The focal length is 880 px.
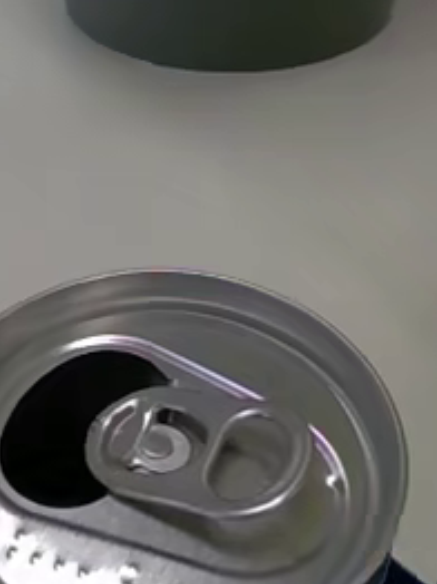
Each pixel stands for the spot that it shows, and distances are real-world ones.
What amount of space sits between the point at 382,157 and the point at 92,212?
0.352 feet

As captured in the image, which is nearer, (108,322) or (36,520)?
(36,520)

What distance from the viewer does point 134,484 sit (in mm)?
90

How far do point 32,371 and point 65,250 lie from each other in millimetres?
178

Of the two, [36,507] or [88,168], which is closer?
[36,507]

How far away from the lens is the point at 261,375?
10.3 cm

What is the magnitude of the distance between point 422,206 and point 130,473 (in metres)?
0.231

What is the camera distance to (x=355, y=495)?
0.093m

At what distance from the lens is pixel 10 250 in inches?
10.76

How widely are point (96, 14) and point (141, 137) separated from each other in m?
0.081

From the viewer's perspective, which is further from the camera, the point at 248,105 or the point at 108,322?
the point at 248,105

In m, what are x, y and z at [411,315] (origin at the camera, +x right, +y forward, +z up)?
(0.055, 0.263, -0.007)

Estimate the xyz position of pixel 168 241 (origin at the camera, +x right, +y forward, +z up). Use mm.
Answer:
(-16, 283, 16)

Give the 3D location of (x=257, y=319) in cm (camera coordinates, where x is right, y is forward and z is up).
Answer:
(0.5, 11.0, -0.3)

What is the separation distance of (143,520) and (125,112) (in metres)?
0.272

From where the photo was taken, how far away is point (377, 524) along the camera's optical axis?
90 mm

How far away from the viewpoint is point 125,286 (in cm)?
11.1

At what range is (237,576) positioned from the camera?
85mm

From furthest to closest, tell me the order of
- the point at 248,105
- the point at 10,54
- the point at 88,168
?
the point at 10,54
the point at 248,105
the point at 88,168

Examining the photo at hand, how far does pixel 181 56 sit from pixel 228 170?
78 millimetres

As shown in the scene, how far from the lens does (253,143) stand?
0.329 meters

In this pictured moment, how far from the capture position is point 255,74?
0.369 metres

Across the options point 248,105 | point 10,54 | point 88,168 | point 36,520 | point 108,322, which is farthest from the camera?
point 10,54
